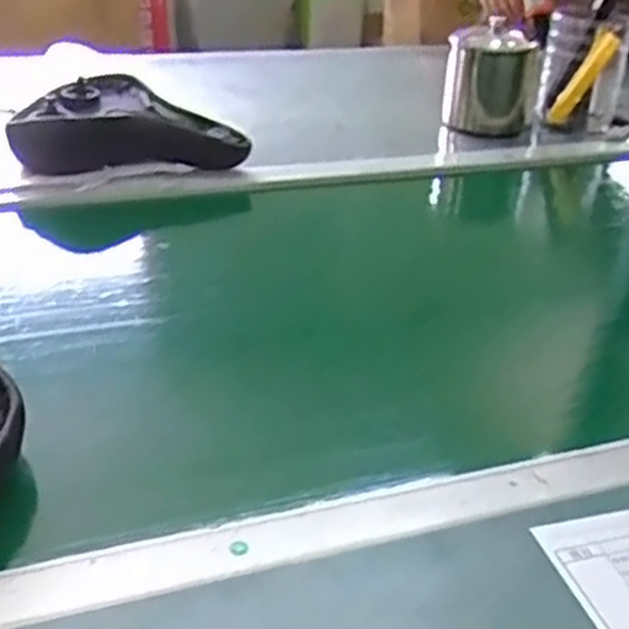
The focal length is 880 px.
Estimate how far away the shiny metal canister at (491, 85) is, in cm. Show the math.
Edge pixels: (494, 17), (494, 138)
True span ≈ 15.7 cm
Span in pixels = 138 - 17 = 121 px
Depth = focal length * true span / span in pixels = 880 * 15.7 / 121 = 114.2 cm
